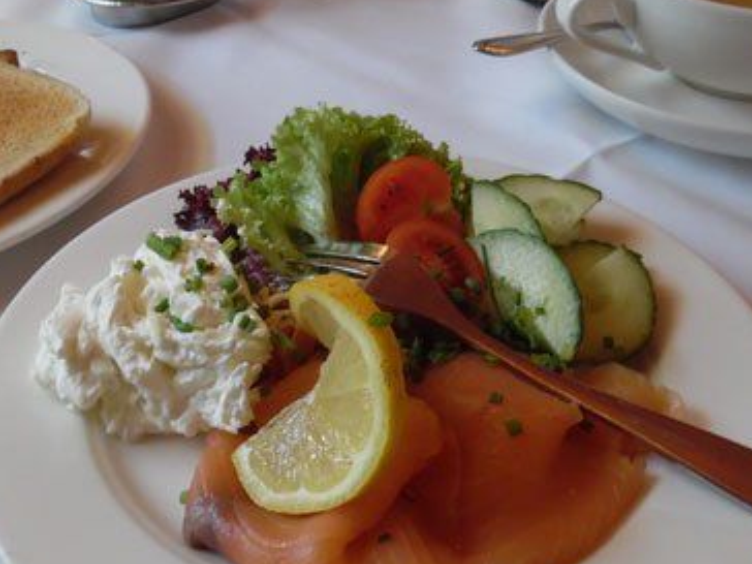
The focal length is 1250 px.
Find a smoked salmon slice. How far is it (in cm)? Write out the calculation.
Pixel: (436, 498)
Opposite edges: (193, 544), (672, 403)
Size in the image = sqrt((672 - 193)**2 + (544 - 403)**2) = 499 px
Physical size ~ 13.2 cm
Distance = focal length * physical size / size in the image = 1250 * 13.2 / 499 = 33.1 cm
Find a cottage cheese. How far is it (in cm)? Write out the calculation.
Pixel: (158, 346)
Opposite edges: (36, 364), (265, 325)
Size in the image = sqrt((265 - 36)**2 + (364 - 325)**2) = 232 px
Physical size ~ 6.8 cm
Distance = focal length * physical size / size in the image = 1250 * 6.8 / 232 = 36.6 cm
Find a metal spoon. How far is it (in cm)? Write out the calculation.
Pixel: (527, 40)
Opposite edges: (474, 48), (616, 25)
Size in the image = sqrt((616 - 474)**2 + (48 - 25)**2) = 144 px
Physical size ~ 6.0 cm
Distance = focal length * physical size / size in the image = 1250 * 6.0 / 144 = 52.1 cm
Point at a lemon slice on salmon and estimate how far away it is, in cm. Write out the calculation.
Pixel: (331, 410)
Opposite edges: (294, 513), (366, 294)
Size in the image = sqrt((366 - 294)**2 + (513 - 294)**2) = 231 px
Physical size ~ 6.2 cm
Distance = focal length * physical size / size in the image = 1250 * 6.2 / 231 = 33.5 cm
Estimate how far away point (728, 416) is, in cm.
34.8
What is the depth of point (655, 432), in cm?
33.5
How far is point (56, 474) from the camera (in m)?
0.349
